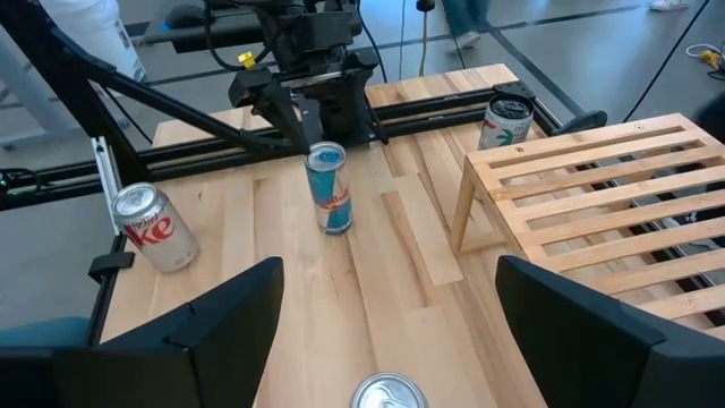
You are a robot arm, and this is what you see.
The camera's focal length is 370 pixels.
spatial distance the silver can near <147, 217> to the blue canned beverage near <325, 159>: 225 millimetres
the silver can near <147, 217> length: 129 millimetres
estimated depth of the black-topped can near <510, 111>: 460 millimetres
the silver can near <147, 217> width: 65 millimetres
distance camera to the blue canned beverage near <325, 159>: 451 millimetres
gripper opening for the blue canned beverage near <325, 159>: 48 millimetres
